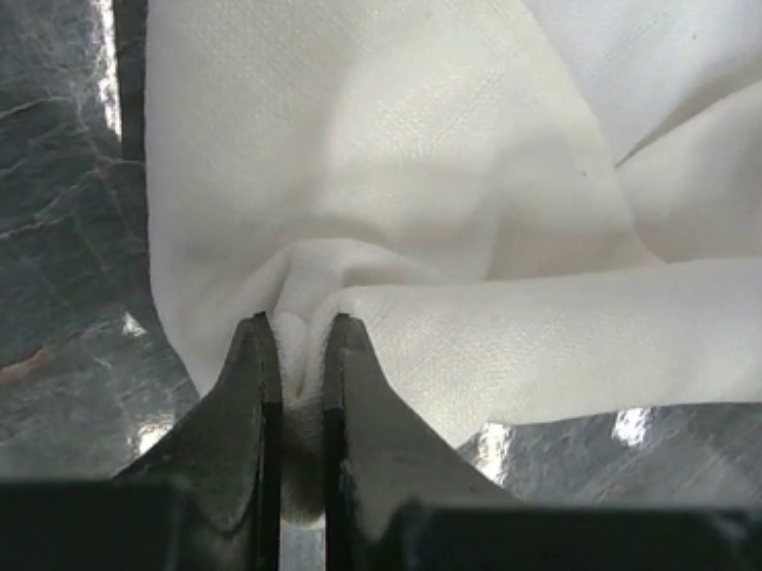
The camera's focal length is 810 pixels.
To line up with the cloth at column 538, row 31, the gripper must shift right.
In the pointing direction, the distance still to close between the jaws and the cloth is 2.5 inches.
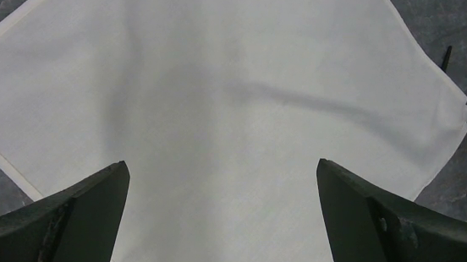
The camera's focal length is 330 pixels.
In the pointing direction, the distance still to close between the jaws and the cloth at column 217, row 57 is 8.5 inches.
